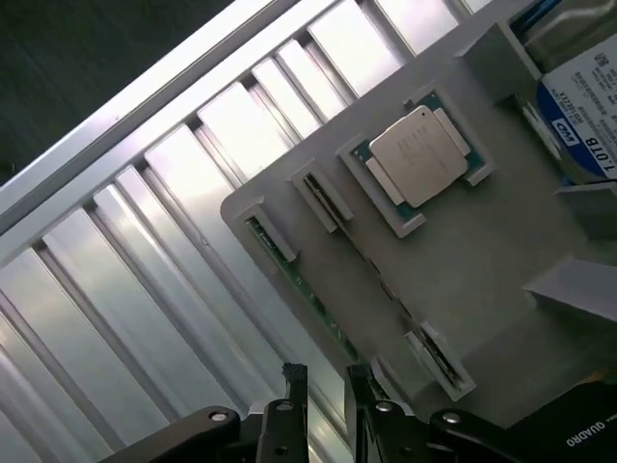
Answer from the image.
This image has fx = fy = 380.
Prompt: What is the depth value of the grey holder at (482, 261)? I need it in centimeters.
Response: Depth: 21.5 cm.

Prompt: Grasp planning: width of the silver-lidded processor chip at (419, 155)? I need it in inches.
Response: Best guess: 1.5 in.

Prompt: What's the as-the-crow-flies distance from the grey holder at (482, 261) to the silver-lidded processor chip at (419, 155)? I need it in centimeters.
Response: approx 7.2 cm

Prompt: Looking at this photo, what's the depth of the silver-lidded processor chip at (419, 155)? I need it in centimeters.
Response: Somewhere near 19.8 cm.

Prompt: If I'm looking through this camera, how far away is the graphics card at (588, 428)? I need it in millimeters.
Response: About 171 mm.

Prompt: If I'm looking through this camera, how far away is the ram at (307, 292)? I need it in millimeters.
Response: 202 mm.

